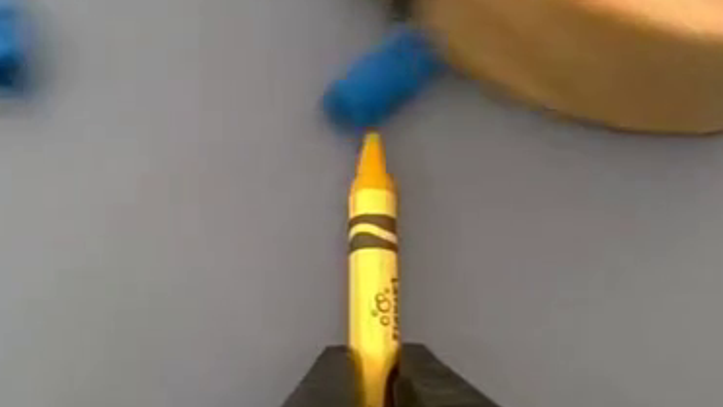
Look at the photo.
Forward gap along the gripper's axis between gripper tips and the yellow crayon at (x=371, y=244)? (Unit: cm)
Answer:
1 cm in the pointing direction.
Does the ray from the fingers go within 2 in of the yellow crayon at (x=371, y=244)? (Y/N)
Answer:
Y.
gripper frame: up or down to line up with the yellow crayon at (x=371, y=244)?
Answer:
It's up in the gripper's frame.
